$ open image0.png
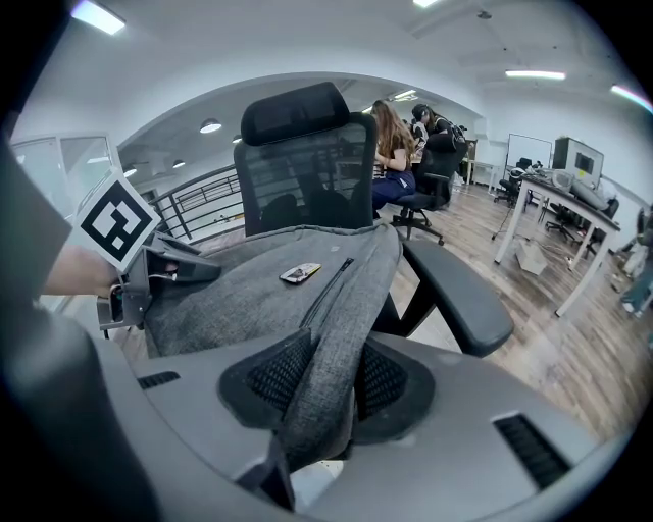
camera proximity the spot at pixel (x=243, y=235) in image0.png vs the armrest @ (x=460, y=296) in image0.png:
armrest @ (x=460, y=296) in image0.png
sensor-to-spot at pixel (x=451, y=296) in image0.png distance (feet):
0.5
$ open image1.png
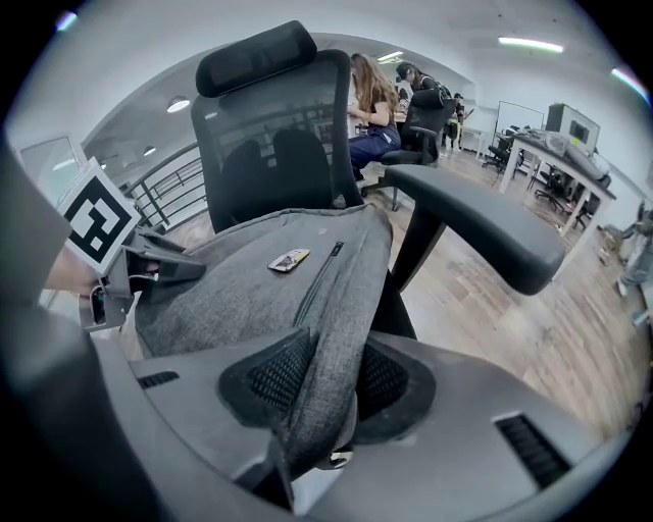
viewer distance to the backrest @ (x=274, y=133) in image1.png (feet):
1.1
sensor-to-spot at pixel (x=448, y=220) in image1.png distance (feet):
0.3
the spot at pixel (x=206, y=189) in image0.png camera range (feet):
7.8
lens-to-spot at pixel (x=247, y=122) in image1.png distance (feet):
1.0
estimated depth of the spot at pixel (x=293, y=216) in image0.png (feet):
1.6
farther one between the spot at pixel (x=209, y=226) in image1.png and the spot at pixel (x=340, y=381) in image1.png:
spot at pixel (x=209, y=226) in image1.png
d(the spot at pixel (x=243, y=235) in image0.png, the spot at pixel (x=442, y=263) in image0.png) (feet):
7.7
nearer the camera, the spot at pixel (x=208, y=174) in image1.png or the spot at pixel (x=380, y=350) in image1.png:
spot at pixel (x=380, y=350) in image1.png
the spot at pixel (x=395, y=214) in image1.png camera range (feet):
4.0
